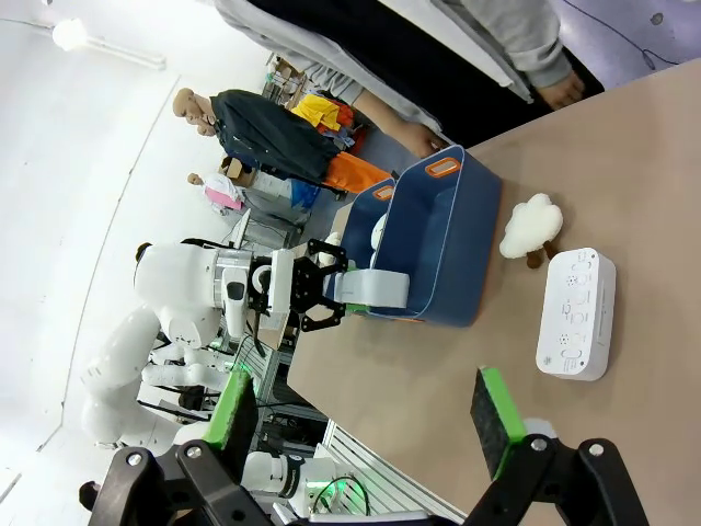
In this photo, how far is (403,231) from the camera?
72.6 cm

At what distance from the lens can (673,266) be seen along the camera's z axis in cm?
30.7

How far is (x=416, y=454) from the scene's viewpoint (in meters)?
0.572

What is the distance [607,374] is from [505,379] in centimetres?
14.9

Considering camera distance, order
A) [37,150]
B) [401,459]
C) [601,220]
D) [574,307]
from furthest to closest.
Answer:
1. [37,150]
2. [401,459]
3. [601,220]
4. [574,307]

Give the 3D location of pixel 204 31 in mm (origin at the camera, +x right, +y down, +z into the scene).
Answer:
(-1929, -3111, 4292)

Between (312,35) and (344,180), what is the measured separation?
1611mm

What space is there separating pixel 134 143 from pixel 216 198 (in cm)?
146.2

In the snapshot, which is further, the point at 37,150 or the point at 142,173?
the point at 142,173

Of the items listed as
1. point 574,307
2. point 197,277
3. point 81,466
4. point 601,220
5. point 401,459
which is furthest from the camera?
point 81,466

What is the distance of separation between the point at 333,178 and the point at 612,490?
7.411 ft

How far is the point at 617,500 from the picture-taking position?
0.064 m

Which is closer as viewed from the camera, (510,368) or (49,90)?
(510,368)

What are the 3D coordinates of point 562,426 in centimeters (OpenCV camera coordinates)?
(23.2, 17.3, 37.2)

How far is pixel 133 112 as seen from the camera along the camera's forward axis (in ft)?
15.277

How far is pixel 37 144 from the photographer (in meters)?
3.724

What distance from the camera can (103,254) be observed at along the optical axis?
4329 mm

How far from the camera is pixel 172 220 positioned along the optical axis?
506.5 centimetres

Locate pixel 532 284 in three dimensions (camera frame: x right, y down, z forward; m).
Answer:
(0.237, 0.019, 0.484)

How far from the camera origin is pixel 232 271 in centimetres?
50.3

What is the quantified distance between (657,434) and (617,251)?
207mm

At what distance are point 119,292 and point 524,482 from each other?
17.290ft

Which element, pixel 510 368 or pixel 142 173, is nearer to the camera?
pixel 510 368
